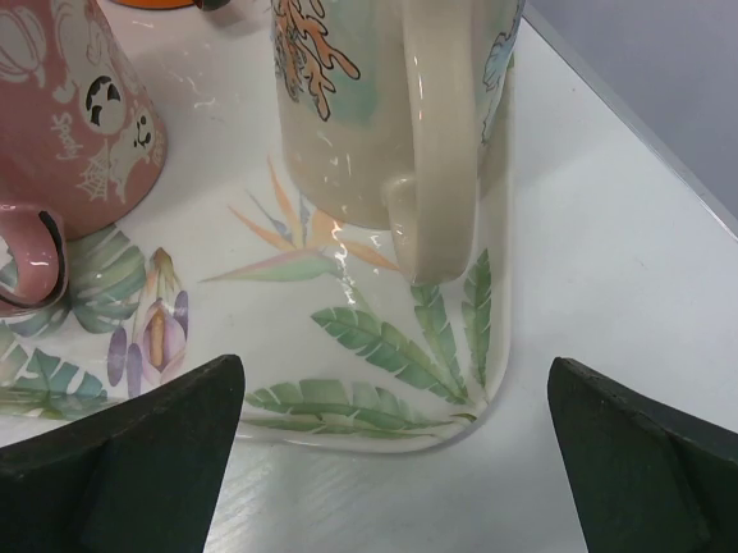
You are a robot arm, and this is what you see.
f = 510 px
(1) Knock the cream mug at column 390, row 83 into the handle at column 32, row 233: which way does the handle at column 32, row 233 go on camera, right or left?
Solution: left
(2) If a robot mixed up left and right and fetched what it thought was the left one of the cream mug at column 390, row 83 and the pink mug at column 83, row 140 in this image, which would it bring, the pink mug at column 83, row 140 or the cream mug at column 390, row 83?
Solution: the cream mug
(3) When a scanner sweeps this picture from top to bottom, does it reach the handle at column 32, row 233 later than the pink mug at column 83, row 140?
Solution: yes
